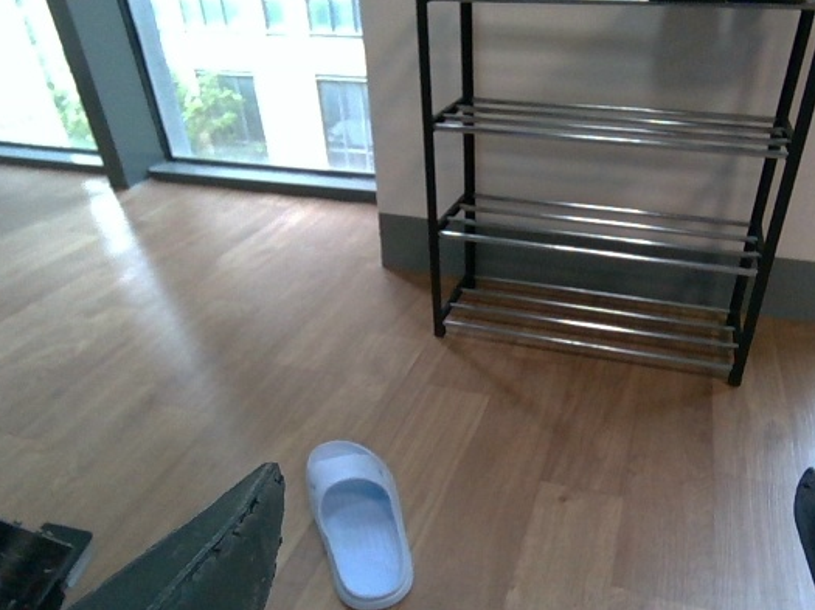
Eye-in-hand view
The real width of the pale blue-white slide slipper is roughly 3.8 inches.
From the camera's viewpoint, the farther of the shoe rack and the pale blue-white slide slipper is the shoe rack.
The segment joining the pale blue-white slide slipper at [356, 508] and the shoe rack at [704, 337] has a length of 26.5 inches.
